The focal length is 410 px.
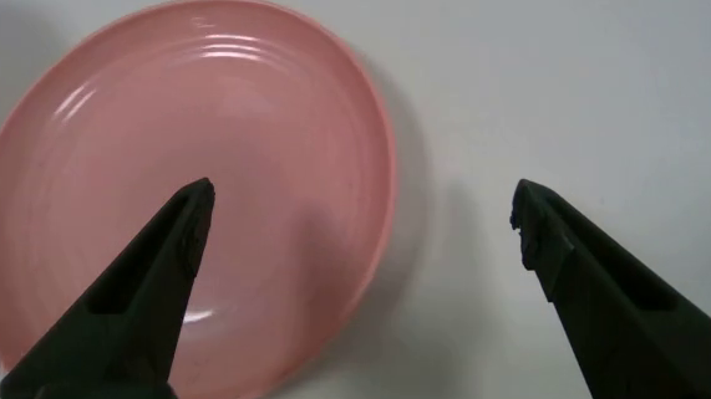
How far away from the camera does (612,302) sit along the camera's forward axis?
0.081 metres

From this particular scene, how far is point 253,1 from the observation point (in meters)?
0.163

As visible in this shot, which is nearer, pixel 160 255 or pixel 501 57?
pixel 160 255

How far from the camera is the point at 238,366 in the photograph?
139mm

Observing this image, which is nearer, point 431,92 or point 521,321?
point 521,321

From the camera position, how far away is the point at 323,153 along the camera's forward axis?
15.6 centimetres

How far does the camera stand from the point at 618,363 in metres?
0.080

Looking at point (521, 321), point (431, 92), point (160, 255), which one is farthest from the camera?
point (431, 92)

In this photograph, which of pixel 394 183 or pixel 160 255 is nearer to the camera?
pixel 160 255

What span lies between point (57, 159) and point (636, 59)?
0.790 feet

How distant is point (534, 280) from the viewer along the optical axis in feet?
0.449

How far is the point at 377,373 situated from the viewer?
13.3 cm

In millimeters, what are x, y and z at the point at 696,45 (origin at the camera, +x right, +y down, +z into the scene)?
(128, -58, 158)

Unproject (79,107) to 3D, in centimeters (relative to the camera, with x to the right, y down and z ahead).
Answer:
(-12.2, -4.0, 17.1)

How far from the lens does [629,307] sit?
3.07 inches

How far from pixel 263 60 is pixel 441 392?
5.57 inches

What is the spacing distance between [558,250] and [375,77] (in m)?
0.103

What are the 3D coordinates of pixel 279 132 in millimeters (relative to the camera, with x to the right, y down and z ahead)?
(-31, -27, 163)

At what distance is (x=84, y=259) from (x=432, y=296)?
0.139m

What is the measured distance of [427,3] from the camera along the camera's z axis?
0.180m

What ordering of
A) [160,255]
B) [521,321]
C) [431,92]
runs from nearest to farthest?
[160,255]
[521,321]
[431,92]

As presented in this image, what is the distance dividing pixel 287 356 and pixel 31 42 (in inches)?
8.22

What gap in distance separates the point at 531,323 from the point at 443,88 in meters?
0.093
